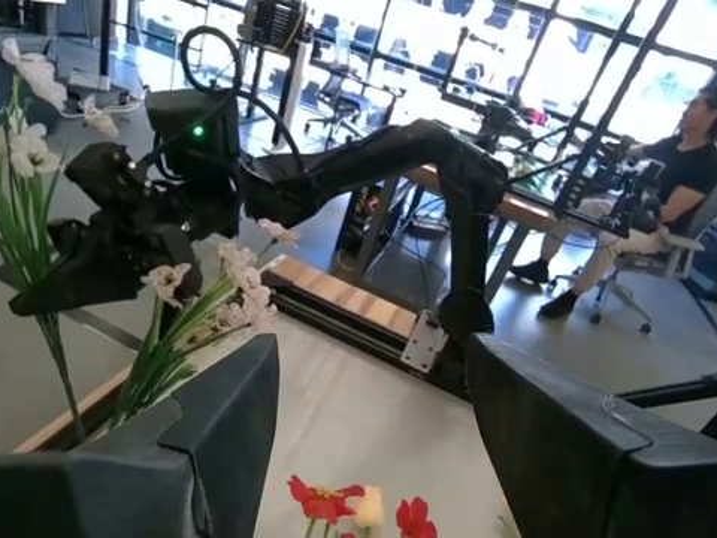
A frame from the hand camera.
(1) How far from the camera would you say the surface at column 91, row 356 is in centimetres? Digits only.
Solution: 169.6
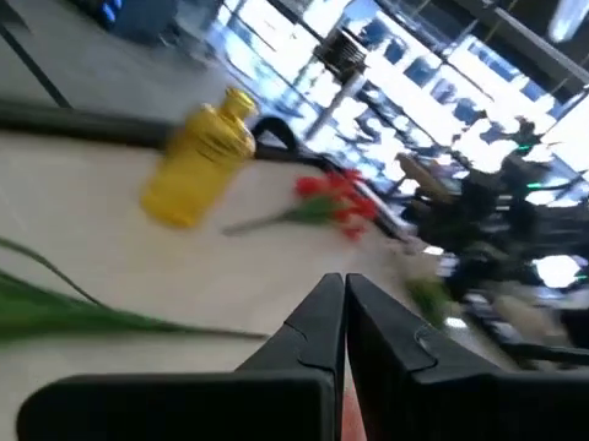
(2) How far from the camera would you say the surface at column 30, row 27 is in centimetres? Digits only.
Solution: 232.8
